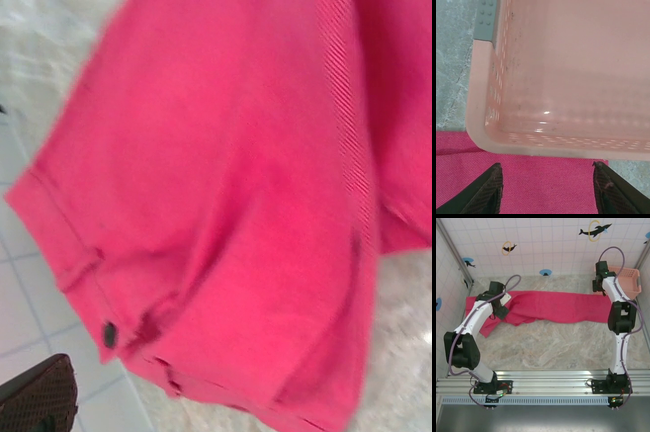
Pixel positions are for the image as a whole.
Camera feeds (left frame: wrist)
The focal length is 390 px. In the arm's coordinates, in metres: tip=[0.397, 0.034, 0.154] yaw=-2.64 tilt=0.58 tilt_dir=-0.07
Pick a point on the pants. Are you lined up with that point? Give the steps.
Pants: at (230, 199)
Where the gripper would land: (378, 261)
Error right in the image ≈ -0.087 m
Error up in the image ≈ 0.035 m
Image right, in the arm's axes = (cos(yaw), sin(yaw)) = (cos(-2.64), sin(-2.64)) = (-0.877, -0.481)
Image up, in the arm's axes = (-sin(yaw), cos(yaw)) = (0.481, -0.877)
Move = error right * image right + error up * image up = -0.087 * (-0.877, -0.481) + 0.035 * (0.481, -0.877) = (0.093, 0.011) m
Target = tip + move = (0.397, 0.034) + (0.093, 0.011) = (0.490, 0.045) m
Length of the move = sqrt(0.093^2 + 0.011^2) = 0.094 m
Lined up (within 0.02 m)? 0.094 >= 0.02, so no
